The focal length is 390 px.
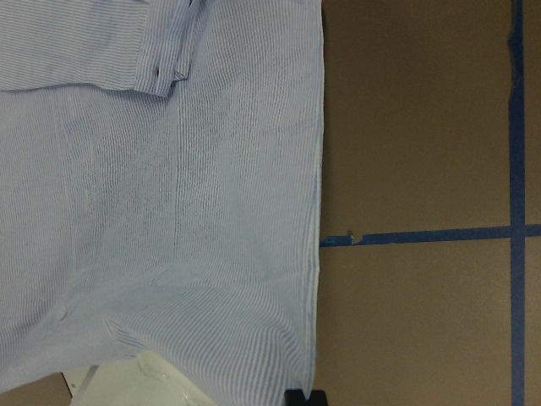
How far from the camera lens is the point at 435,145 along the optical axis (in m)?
0.301

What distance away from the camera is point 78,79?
1.182ft

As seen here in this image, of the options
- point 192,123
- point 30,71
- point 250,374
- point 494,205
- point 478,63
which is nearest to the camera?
point 250,374

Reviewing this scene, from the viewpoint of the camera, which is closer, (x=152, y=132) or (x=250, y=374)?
(x=250, y=374)

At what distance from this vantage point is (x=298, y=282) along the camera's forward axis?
0.260 metres

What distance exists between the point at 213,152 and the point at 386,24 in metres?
0.171

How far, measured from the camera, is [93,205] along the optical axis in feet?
1.276

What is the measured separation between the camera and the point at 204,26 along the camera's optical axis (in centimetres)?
31.7

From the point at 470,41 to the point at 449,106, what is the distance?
0.045 m

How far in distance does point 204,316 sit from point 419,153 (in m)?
0.202

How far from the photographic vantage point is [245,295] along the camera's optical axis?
280mm

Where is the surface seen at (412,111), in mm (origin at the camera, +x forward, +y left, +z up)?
(298, -107, 69)

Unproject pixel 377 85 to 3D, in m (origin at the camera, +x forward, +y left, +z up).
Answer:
(0.299, -0.081, 0.089)

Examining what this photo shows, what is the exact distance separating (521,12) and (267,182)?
0.699ft

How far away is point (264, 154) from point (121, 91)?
14.6cm

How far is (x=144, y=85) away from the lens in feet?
1.134

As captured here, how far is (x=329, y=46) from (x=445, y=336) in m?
0.262

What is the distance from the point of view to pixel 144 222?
370 millimetres

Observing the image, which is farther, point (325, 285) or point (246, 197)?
point (325, 285)

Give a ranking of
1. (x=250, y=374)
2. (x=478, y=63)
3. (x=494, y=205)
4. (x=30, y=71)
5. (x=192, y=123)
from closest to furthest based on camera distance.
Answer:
(x=250, y=374) → (x=478, y=63) → (x=494, y=205) → (x=192, y=123) → (x=30, y=71)

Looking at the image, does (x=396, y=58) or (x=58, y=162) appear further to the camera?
(x=58, y=162)

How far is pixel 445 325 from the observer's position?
0.337 m

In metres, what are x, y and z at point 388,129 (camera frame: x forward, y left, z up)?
(0.307, -0.092, 0.056)
